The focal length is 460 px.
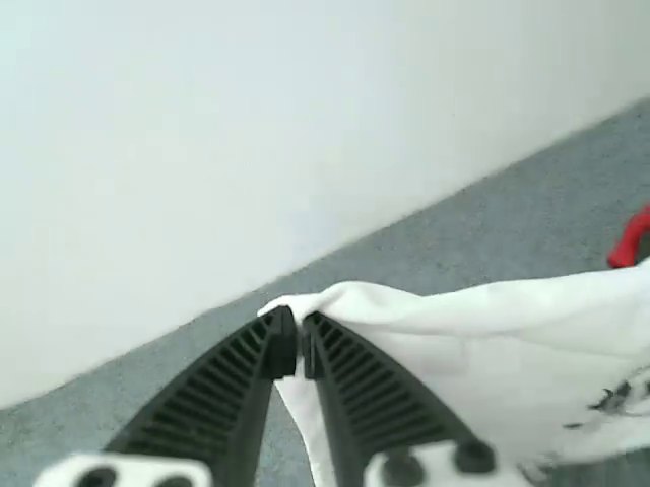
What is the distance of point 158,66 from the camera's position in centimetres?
42.7

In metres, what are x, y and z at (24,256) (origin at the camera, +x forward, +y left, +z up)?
(0.473, 0.307, -0.011)

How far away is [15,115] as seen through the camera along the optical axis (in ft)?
1.31

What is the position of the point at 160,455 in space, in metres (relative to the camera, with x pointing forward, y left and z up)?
(0.079, 0.028, -0.036)

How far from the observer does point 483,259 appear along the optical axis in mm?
540

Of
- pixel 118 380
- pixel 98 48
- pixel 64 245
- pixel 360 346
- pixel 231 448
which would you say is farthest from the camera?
pixel 118 380

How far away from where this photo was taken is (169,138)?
0.47 metres

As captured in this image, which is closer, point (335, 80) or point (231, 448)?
point (231, 448)

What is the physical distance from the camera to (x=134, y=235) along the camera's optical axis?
51.1 centimetres

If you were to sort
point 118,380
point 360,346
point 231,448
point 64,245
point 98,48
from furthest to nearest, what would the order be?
point 118,380 > point 64,245 > point 98,48 > point 360,346 > point 231,448

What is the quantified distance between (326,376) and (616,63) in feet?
2.34

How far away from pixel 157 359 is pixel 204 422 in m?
0.54

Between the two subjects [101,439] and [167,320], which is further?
[167,320]

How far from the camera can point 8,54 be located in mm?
373

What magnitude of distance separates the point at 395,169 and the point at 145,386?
41.1 cm

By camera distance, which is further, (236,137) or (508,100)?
(508,100)

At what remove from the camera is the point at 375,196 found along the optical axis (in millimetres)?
609

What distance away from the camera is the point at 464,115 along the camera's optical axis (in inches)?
23.20

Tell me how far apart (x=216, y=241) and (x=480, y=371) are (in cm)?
43.3

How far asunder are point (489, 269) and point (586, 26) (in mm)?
339

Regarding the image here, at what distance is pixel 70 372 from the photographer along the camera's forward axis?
58.3cm

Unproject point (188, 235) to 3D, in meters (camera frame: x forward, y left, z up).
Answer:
(0.538, 0.158, 0.011)
